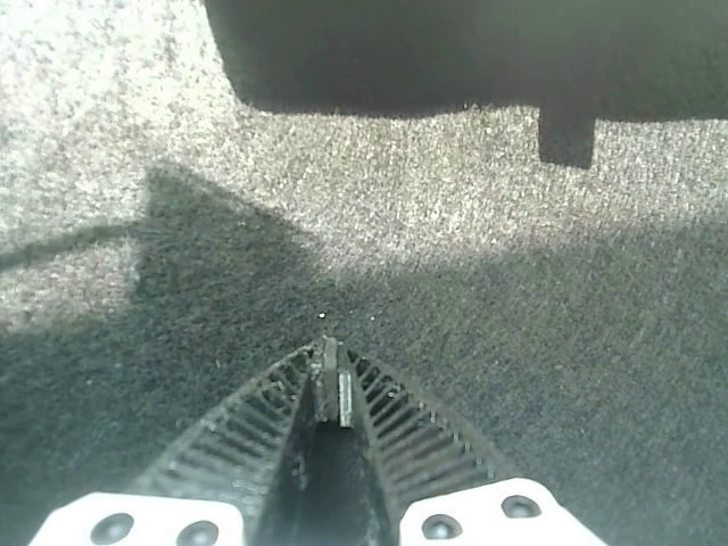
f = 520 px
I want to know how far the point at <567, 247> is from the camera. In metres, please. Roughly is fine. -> 0.13 metres.
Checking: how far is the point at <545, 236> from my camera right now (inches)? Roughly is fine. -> 5 inches.
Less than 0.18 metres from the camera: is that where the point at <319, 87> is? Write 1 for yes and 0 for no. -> 1
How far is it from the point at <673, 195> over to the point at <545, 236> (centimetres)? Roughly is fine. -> 4 centimetres.
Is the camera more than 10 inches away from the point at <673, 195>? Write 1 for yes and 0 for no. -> 0
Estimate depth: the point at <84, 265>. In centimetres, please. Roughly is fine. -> 12 centimetres.
